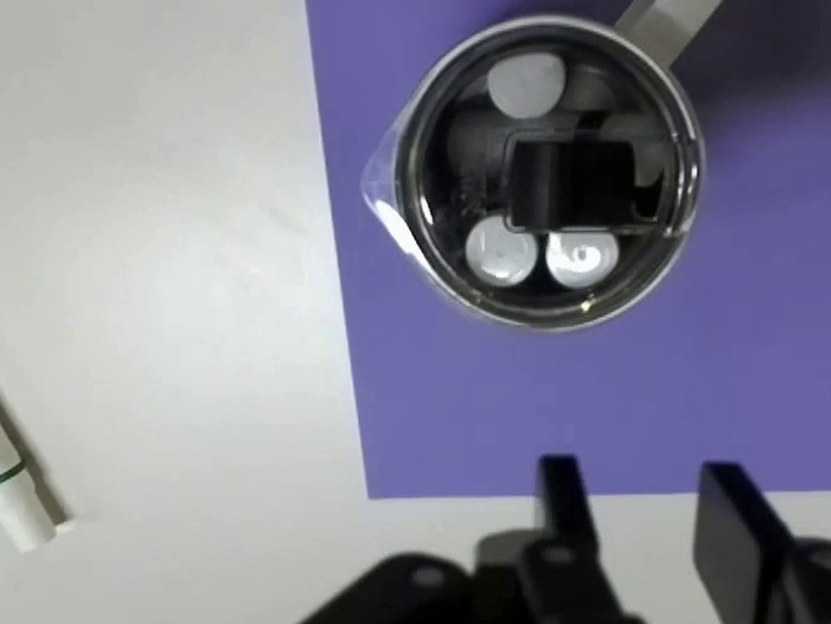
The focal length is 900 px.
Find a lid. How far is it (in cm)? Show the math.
Location: (566, 184)
Opposite edges: (460, 303), (633, 41)
Size in the image = sqrt((633 - 460)^2 + (303 - 41)^2) = 314 px
True size ≈ 8.3 cm
Depth = focal length * true size / size in the image = 900 * 8.3 / 314 = 23.8 cm
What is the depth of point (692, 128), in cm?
23.7
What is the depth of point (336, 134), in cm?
33.7
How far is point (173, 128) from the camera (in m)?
0.341
